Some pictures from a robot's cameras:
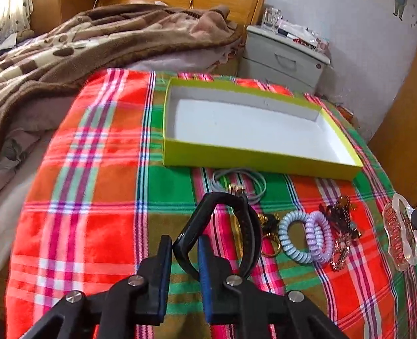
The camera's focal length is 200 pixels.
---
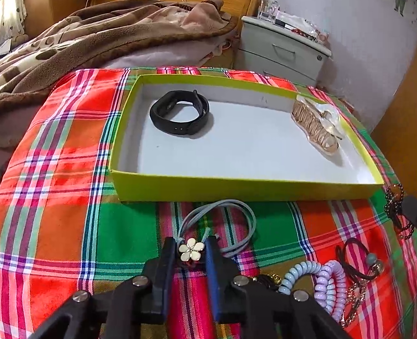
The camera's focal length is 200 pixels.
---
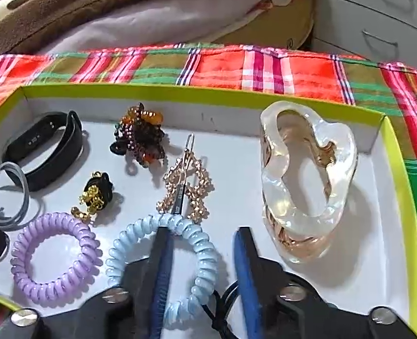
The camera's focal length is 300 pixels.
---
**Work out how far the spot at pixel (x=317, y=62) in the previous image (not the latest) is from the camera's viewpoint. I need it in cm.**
roughly 66.3 cm

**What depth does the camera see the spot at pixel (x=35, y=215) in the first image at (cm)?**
roughly 13.2 cm

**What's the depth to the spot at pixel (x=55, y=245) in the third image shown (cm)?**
roughly 15.1 cm

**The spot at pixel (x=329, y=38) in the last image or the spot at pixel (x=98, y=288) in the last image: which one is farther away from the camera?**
the spot at pixel (x=329, y=38) in the last image

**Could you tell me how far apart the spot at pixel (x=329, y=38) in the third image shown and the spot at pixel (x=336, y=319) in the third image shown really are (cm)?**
roughly 82.3 cm

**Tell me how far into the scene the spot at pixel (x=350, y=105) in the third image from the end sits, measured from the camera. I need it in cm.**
roughly 105.1 cm

